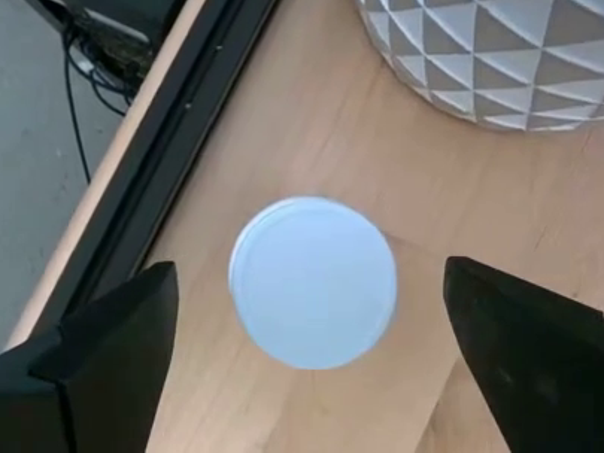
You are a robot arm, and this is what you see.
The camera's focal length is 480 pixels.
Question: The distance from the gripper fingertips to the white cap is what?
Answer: 11 mm

